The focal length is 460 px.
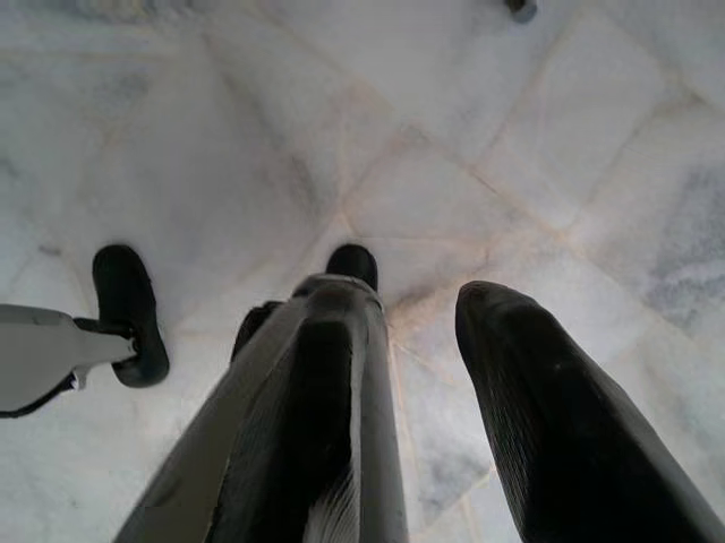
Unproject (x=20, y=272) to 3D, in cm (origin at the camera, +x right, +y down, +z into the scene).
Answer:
(-48.4, 0.7, 64.4)

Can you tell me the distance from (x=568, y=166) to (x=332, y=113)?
0.322m

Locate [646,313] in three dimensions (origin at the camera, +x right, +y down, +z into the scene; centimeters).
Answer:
(38.1, 6.3, 61.4)

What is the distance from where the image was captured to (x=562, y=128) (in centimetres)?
60.4

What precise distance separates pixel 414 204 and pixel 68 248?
19.13 inches

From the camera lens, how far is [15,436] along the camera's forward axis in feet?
2.178

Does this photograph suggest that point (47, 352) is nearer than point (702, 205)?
Yes

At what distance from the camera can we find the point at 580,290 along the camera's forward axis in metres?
0.615

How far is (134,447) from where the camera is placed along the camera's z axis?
2.149ft

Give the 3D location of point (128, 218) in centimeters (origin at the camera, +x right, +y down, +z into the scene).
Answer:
(-32.6, -6.7, 63.4)

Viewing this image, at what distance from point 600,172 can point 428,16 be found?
308mm

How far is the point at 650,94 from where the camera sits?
599 millimetres

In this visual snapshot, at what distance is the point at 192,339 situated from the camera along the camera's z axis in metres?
0.641

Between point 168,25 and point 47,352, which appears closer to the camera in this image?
point 47,352

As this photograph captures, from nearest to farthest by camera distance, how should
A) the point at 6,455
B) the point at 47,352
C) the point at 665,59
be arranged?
the point at 47,352, the point at 665,59, the point at 6,455

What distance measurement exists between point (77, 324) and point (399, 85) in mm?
484

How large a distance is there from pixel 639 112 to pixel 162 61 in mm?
642

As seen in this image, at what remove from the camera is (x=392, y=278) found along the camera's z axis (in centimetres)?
62.1

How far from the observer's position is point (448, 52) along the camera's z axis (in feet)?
1.984

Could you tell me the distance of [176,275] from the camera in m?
0.636

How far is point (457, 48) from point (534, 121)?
14.1 centimetres

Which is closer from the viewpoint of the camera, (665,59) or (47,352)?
(47,352)

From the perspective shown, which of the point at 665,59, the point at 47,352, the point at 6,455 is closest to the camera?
the point at 47,352
